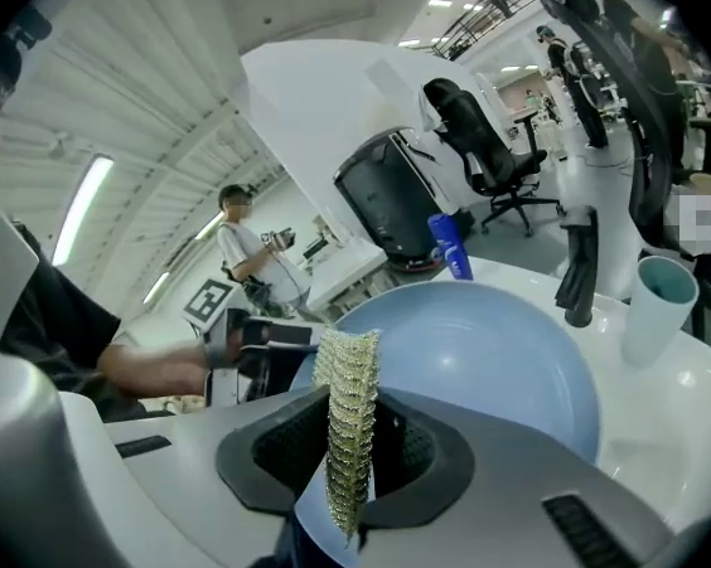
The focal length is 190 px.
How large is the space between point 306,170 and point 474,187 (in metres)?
1.36

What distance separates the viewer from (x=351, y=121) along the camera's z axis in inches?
62.86

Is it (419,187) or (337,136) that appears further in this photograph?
(337,136)

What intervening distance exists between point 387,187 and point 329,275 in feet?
2.40

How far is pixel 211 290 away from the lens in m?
0.19

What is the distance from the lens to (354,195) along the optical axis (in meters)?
1.53

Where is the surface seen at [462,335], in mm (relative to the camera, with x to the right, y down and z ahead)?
(115, 55, 187)

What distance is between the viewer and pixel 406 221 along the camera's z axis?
1.33 meters

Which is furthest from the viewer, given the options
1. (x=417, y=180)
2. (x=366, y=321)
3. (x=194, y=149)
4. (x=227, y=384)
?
(x=194, y=149)

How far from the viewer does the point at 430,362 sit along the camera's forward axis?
0.19 meters

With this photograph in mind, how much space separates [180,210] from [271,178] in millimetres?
1997

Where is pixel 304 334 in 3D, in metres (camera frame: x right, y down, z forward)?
(-0.051, 0.050, 0.181)

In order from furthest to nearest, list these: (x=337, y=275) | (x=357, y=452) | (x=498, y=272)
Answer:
(x=337, y=275) → (x=498, y=272) → (x=357, y=452)

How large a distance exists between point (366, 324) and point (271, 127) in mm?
2001

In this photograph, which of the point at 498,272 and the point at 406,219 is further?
the point at 406,219

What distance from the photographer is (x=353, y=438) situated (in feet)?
0.23

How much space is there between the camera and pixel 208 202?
296.4 cm

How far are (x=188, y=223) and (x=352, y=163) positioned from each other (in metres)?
3.67

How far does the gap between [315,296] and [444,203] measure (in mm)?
1195

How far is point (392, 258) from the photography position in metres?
1.70

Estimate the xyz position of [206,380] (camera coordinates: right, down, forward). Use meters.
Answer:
(-0.153, 0.099, 0.150)

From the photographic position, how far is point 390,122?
1.70 metres

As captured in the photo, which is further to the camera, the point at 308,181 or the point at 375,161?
the point at 308,181
